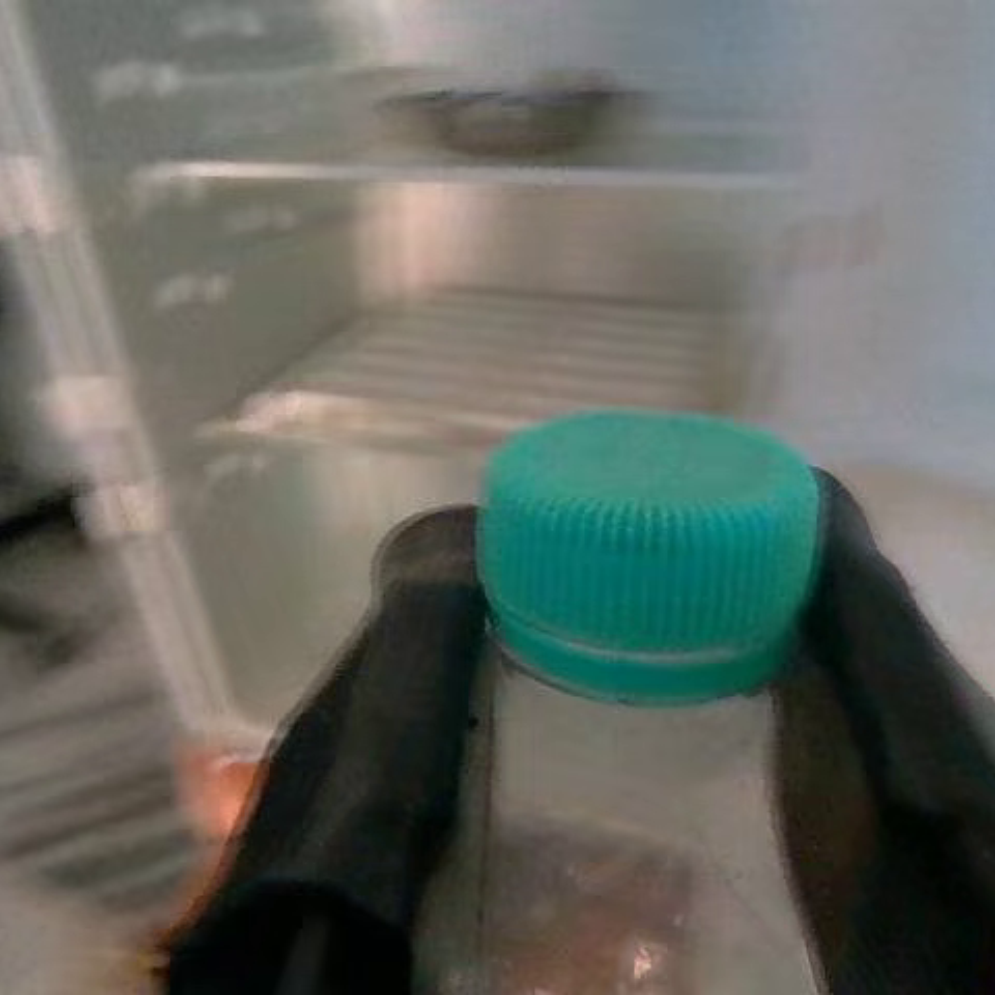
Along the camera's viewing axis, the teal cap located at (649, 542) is 65 mm out.
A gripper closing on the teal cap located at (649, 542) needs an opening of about 29 mm.
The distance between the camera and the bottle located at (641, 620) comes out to 67 mm.
